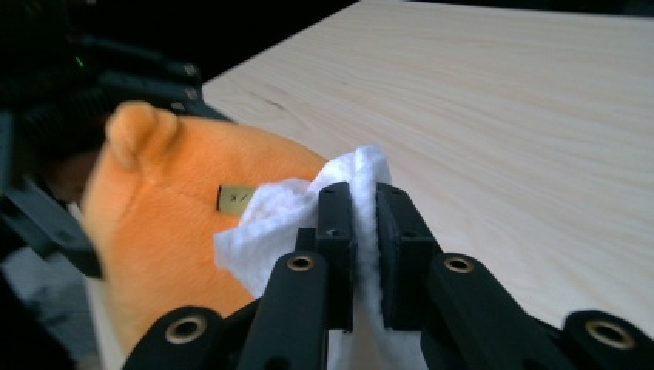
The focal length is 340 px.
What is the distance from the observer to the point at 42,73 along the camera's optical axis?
15.6cm

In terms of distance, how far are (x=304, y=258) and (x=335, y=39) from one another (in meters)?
0.537

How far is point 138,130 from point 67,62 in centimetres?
8.2

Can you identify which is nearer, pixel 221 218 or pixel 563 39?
pixel 221 218

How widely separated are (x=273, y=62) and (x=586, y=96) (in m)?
0.415

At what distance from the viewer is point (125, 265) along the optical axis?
11.7 centimetres

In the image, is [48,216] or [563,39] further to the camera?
[563,39]

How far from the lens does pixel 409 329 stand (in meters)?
0.078

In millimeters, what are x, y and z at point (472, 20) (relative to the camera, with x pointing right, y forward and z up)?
(204, 465, 229)

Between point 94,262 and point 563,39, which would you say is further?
point 563,39

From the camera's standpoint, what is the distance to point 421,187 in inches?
10.63

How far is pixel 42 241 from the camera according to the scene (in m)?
0.104

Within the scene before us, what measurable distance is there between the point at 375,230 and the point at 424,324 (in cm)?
2.9

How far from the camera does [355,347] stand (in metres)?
0.083

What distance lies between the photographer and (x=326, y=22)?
24.15 inches

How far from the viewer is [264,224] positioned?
0.111m

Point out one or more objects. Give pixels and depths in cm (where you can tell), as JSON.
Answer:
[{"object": "small tag", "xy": [233, 198]}, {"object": "white wipe", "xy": [289, 211], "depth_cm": 11.3}, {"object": "plush", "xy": [165, 208]}]

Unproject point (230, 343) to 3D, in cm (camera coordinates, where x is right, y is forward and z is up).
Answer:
(-1.7, 6.0, -2.9)
